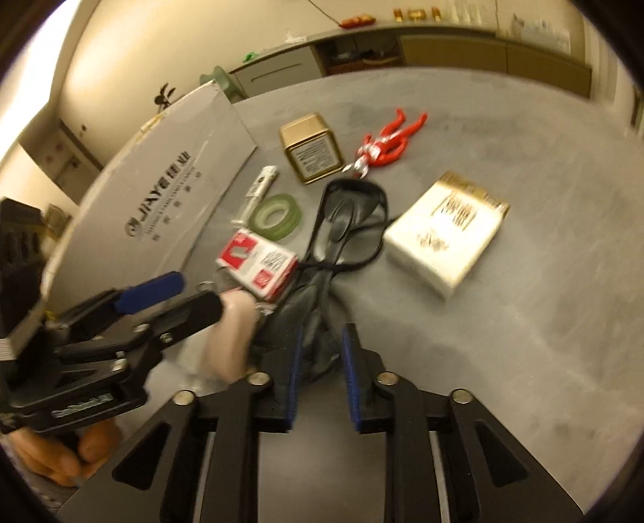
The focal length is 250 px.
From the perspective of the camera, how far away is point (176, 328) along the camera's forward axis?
10.2 centimetres

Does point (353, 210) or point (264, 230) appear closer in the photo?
point (353, 210)

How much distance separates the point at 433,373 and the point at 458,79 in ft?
1.394

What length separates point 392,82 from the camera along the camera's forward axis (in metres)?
0.310

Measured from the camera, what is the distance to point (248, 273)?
18.1 centimetres

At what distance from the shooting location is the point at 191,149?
0.224 meters

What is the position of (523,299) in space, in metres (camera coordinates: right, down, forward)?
(0.130, 0.021, 0.116)

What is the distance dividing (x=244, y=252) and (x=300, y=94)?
373 millimetres

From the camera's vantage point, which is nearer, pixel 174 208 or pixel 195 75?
pixel 174 208

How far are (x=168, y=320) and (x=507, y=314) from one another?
0.619 ft

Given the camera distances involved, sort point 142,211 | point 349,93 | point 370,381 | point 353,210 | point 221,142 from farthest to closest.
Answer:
point 349,93
point 221,142
point 142,211
point 353,210
point 370,381

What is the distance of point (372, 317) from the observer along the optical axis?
150 mm

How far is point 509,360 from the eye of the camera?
105mm

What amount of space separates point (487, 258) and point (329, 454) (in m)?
0.160

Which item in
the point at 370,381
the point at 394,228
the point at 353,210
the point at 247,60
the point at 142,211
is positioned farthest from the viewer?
the point at 247,60

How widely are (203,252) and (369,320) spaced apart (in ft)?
0.607

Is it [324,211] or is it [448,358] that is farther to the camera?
[324,211]

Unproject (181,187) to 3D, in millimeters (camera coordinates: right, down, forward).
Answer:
(-146, -84, 225)

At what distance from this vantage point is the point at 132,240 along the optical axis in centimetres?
18.6

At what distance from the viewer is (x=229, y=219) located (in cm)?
25.3

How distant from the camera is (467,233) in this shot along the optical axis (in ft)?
0.413

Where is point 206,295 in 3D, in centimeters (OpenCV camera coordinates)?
(-5.9, 1.5, 12.2)

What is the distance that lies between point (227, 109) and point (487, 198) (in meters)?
0.298
